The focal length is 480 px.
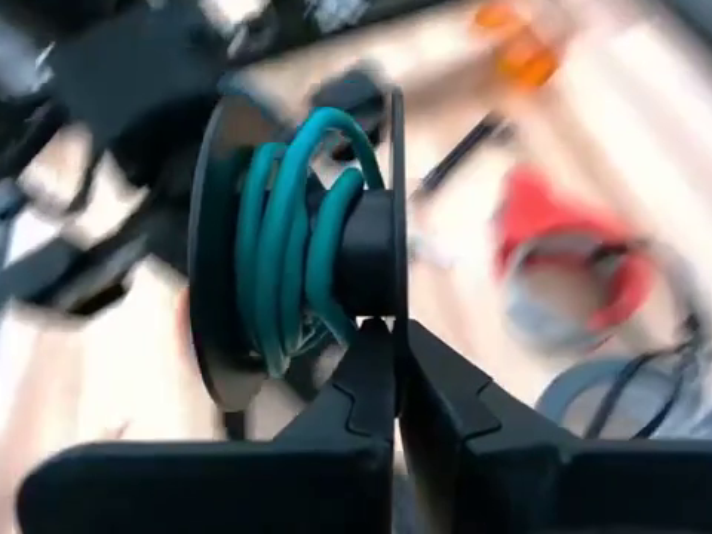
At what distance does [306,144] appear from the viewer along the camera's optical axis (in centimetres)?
10.7

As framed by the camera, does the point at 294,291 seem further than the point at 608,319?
No

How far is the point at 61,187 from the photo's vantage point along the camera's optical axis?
0.532m

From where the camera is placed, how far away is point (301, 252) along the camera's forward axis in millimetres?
106

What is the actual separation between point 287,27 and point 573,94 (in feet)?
1.063

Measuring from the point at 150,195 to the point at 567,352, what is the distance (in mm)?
299

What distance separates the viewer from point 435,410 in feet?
0.232

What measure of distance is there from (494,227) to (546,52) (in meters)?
0.180

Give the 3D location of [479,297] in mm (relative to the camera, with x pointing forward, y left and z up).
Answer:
(387, -98, -24)

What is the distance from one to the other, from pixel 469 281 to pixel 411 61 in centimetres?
27.7

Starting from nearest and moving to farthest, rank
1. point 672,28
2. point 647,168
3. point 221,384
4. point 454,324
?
point 221,384
point 454,324
point 647,168
point 672,28

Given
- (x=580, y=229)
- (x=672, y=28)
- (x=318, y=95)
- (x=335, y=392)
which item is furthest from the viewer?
(x=672, y=28)

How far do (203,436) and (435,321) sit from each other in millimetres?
202

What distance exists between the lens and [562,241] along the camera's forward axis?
35.7 centimetres

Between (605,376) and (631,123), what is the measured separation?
279 millimetres

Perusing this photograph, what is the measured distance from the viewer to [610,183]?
1.369 feet

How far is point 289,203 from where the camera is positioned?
0.104 m

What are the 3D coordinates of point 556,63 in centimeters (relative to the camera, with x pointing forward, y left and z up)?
(46.2, -19.2, 19.5)

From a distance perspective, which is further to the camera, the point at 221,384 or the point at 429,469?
the point at 221,384

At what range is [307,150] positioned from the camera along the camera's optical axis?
4.22 inches

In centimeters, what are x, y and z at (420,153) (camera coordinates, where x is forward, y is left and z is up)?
(46.8, -6.2, 11.0)

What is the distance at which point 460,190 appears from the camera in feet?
1.439

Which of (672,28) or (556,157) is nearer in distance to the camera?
(556,157)
